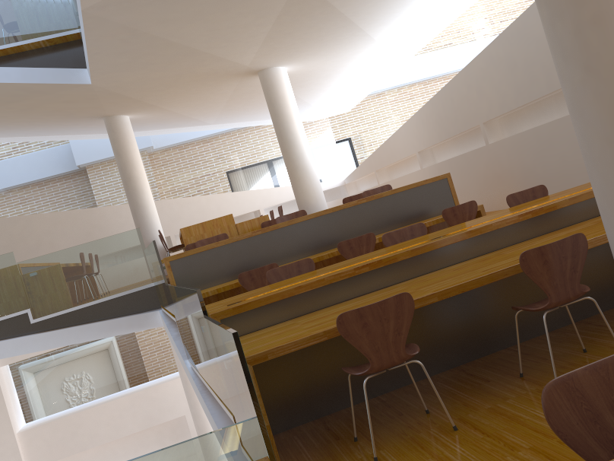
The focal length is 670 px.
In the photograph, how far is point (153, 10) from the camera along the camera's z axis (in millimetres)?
6428

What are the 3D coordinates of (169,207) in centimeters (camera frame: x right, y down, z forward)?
(-276, -47, 1365)

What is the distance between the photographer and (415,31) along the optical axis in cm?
913

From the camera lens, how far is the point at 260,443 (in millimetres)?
2935

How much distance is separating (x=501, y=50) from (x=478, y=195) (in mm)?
2102

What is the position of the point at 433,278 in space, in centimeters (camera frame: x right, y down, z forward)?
(75, 28, 398)

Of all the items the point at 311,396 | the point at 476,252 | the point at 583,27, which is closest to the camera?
the point at 583,27

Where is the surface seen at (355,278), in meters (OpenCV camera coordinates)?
(0.30, 0.29, 4.17)

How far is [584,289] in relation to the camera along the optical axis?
3467 mm

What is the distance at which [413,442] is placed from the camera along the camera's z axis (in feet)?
10.5

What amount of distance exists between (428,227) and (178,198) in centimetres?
759

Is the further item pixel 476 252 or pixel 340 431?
pixel 476 252

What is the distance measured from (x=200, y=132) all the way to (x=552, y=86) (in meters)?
9.01

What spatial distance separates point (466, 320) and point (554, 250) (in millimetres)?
1063

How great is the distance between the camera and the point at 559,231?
170 inches

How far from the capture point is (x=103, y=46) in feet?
24.1

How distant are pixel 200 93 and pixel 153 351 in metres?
5.64

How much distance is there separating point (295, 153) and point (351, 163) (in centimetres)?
420

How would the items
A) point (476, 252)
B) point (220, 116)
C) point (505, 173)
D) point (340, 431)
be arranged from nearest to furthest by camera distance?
point (340, 431), point (476, 252), point (505, 173), point (220, 116)

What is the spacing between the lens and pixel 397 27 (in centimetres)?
886

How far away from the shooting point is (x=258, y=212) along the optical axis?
14.2 meters

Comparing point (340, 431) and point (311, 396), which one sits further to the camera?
point (311, 396)

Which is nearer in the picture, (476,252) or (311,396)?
(311,396)
